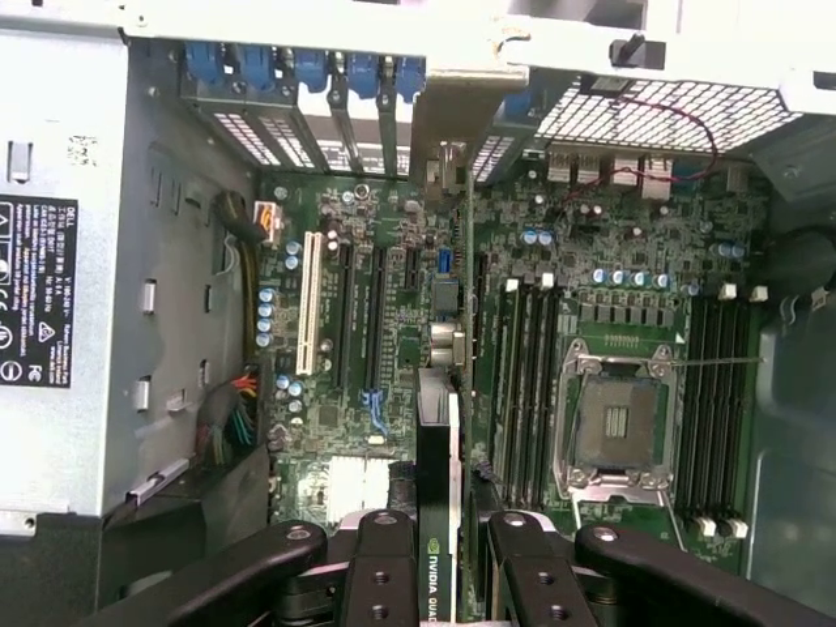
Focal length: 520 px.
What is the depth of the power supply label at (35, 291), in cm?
17.7
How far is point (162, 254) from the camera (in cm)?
21.0
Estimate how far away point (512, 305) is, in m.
0.296
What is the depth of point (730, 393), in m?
0.329
